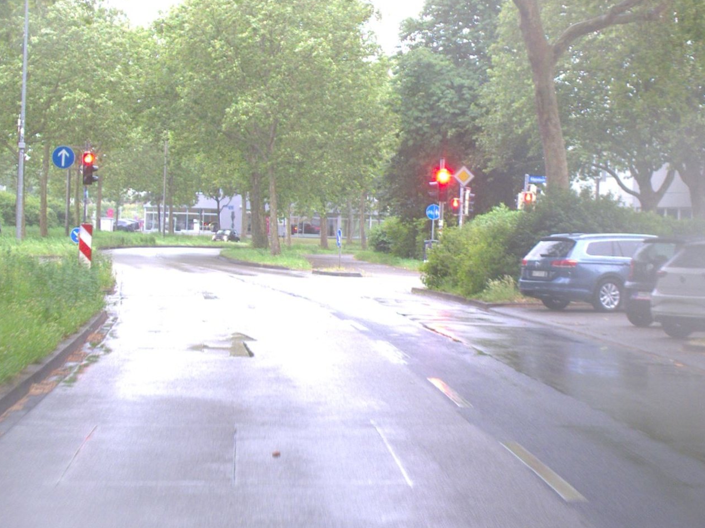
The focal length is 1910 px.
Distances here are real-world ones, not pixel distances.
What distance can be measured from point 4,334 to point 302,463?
7.25 metres

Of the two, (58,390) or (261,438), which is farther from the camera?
(58,390)

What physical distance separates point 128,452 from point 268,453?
88 cm

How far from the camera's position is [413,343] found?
23.0 m

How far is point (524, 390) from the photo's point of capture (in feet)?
55.7

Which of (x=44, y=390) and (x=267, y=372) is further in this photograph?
(x=267, y=372)

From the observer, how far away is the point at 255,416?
47.4 ft

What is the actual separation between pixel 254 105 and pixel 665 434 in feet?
219

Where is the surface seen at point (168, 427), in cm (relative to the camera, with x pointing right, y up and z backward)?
(-130, -114, -1345)

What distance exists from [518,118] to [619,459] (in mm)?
68233

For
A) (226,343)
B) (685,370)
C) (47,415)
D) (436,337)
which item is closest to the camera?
(47,415)

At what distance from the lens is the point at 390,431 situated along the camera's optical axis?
1354cm

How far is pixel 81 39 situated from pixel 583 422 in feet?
220

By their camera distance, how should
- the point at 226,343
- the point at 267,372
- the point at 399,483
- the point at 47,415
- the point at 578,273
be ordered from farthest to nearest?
the point at 578,273 → the point at 226,343 → the point at 267,372 → the point at 47,415 → the point at 399,483

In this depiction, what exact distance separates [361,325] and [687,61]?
17402mm

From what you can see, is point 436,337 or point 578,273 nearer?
point 436,337

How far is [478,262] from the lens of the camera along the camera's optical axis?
4026 centimetres

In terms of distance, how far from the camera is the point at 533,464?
11.6 metres

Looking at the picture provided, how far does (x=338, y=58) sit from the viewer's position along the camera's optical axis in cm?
7899

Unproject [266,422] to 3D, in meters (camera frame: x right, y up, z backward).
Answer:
(-0.63, -1.16, -14.03)

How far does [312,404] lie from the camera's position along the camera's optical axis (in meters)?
15.0

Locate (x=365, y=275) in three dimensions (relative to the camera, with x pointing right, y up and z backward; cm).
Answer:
(42, -38, -6202)

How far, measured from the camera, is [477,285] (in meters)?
40.3
